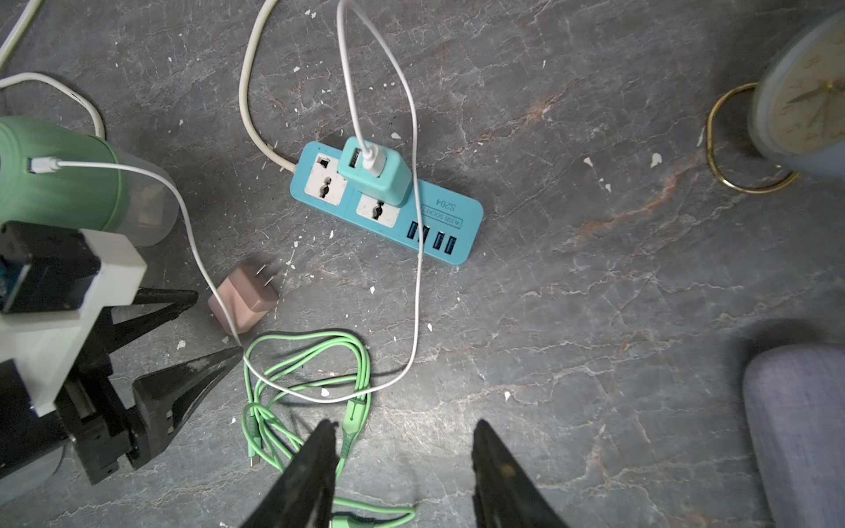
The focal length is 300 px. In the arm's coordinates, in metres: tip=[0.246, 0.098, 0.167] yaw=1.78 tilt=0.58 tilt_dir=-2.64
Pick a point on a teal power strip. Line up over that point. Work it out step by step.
Teal power strip: pixel (453, 213)
Where the gripper would land: (443, 346)
Offset right in the picture ≈ 0.010 m
Offset up in the picture ≈ 0.098 m
Picture right, in the arm's axes = (cos(yaw), sin(yaw)) = (cos(1.78), sin(1.78)) = (-0.208, 0.978)
Picture up, in the arm's axes = (-sin(yaw), cos(yaw)) = (-0.978, -0.208)
Move = offset right × picture right + offset up × picture up = 0.010 × (-0.208, 0.978) + 0.098 × (-0.978, -0.208) = (-0.098, -0.011) m
Goal = tip + move = (0.246, 0.098) + (-0.098, -0.011) = (0.148, 0.087) m
Length of the move = √((-0.098)² + (-0.011)²) = 0.099 m
Lined up before the move (within 0.02 m)? 0.099 ≥ 0.02, so no
